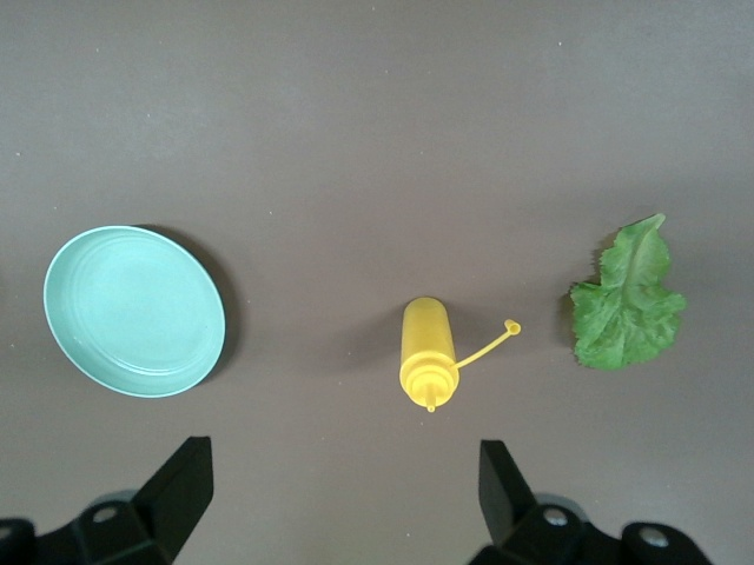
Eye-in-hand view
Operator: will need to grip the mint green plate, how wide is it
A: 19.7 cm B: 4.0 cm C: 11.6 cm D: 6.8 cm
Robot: A
